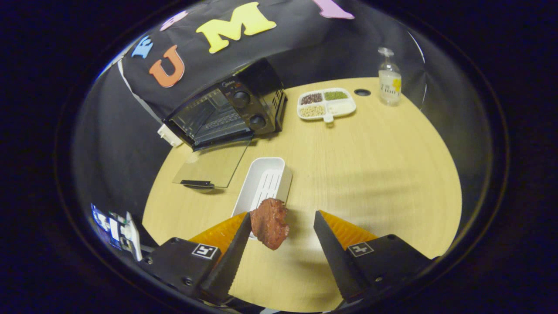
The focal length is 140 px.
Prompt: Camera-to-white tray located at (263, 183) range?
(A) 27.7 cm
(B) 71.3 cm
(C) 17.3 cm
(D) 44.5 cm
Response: A

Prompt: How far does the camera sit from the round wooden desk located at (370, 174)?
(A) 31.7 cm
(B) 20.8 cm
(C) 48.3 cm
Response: B

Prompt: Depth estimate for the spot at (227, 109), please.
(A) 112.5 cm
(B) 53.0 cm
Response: B

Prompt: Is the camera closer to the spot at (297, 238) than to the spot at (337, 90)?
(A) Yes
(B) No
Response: A

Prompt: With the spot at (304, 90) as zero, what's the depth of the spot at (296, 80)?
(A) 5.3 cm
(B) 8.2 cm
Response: B

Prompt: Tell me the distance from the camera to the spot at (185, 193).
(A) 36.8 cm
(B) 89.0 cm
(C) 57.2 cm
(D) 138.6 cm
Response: A

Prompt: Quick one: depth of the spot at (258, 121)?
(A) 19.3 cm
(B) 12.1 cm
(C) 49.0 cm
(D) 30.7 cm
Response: D

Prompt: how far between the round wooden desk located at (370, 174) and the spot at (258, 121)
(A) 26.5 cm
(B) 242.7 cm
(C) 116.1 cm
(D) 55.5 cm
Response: A

